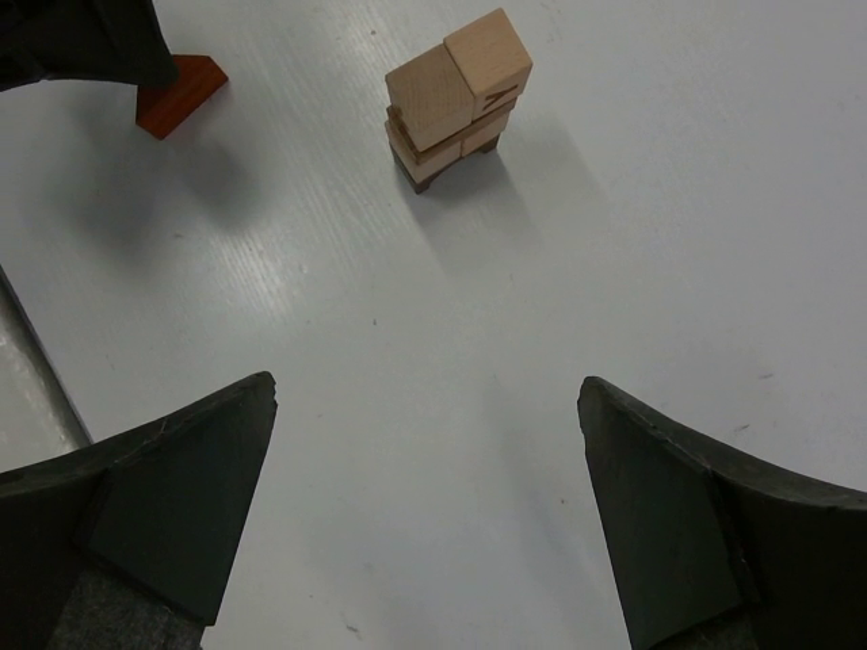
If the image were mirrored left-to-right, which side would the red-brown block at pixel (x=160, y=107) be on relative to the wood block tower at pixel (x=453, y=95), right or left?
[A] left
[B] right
B
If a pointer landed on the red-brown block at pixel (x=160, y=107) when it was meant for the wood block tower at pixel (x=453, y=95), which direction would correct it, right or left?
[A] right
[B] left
A
